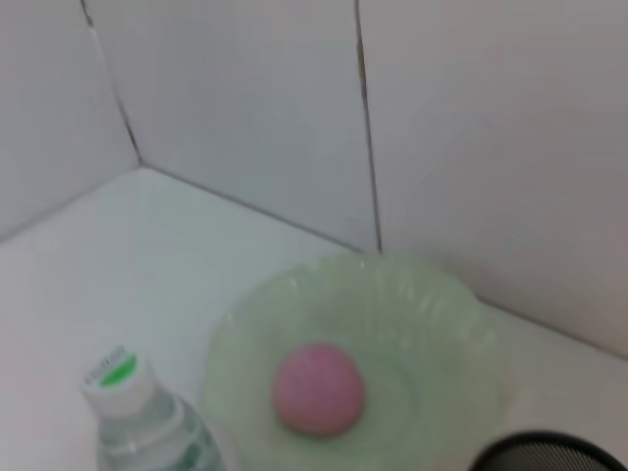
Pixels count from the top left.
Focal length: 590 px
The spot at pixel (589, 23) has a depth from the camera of 13 inches.
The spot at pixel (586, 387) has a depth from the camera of 17 inches.
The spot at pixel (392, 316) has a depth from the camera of 20 inches.
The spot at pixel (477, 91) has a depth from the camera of 16 inches.
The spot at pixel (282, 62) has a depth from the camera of 20 inches.
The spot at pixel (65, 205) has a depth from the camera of 30 inches.
